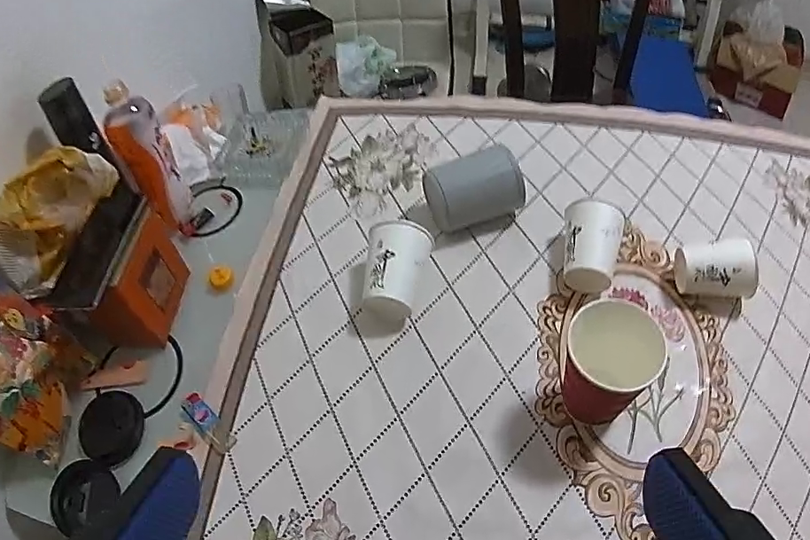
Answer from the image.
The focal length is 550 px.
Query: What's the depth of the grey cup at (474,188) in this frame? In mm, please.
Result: The grey cup at (474,188) sits about 614 mm away.
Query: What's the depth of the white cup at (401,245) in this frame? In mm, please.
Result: The white cup at (401,245) sits about 577 mm away.
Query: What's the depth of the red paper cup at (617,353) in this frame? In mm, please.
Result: The red paper cup at (617,353) sits about 434 mm away.
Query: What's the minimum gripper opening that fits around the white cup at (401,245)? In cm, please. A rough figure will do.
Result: The white cup at (401,245): about 6 cm.
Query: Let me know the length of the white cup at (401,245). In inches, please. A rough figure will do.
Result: My estimate is 4 in.
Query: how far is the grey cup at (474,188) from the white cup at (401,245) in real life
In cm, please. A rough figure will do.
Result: 11 cm
